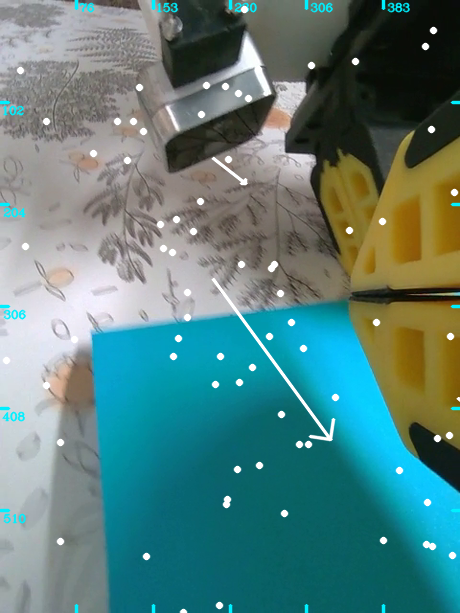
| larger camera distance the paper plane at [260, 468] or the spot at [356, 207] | spot at [356, 207] |
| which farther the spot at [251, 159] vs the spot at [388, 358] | spot at [251, 159] |
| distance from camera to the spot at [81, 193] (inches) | 7.1 |
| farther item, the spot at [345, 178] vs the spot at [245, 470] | spot at [345, 178] |
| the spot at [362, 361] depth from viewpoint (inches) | 4.9 |
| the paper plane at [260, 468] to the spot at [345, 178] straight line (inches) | 3.9 |
